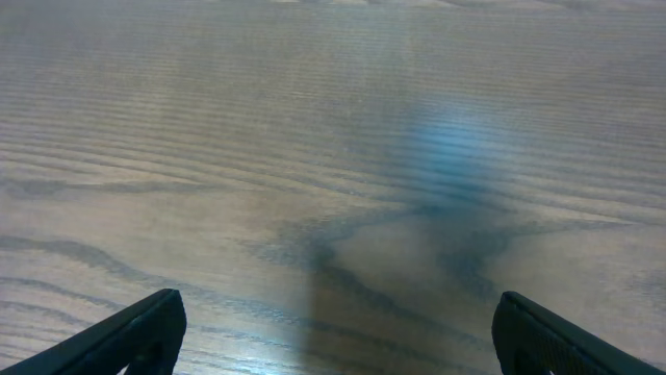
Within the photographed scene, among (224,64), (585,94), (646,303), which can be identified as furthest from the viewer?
(224,64)

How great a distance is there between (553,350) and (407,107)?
195mm

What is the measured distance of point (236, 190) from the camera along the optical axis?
8.96 inches

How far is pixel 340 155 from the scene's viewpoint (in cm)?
23.0

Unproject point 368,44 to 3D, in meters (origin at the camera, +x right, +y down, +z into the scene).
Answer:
(0.026, -0.115, 0.269)

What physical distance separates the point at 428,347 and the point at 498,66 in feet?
0.662

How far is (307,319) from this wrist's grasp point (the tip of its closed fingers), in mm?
105

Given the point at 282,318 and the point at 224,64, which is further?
the point at 224,64

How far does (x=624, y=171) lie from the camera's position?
208 millimetres

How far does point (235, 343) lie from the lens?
0.189 meters

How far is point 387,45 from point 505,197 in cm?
14.7

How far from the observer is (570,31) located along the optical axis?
25.7 centimetres

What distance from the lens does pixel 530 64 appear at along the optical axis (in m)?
0.247

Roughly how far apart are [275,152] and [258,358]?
0.424ft

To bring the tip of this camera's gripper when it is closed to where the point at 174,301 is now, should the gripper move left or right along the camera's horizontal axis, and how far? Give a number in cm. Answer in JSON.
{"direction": "left", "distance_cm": 4.3}

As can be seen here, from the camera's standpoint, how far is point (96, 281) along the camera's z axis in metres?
0.211

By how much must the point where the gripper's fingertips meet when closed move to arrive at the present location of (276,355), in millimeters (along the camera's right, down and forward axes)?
(-32, 58, 90)

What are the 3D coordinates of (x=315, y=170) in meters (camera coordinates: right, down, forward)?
(-0.013, -0.012, 0.228)

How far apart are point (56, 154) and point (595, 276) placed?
1.215 feet

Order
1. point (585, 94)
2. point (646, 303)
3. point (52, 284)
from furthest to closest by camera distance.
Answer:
point (585, 94), point (52, 284), point (646, 303)

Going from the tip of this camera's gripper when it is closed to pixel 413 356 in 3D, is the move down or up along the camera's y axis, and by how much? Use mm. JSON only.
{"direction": "down", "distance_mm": 56}

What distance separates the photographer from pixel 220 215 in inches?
8.71

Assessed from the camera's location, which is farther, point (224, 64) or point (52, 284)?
point (224, 64)

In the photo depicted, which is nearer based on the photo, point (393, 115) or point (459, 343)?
point (459, 343)

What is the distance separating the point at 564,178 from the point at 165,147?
0.891 ft

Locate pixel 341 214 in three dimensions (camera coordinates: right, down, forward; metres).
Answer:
(0.004, 0.016, 0.214)

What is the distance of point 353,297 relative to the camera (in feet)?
0.635
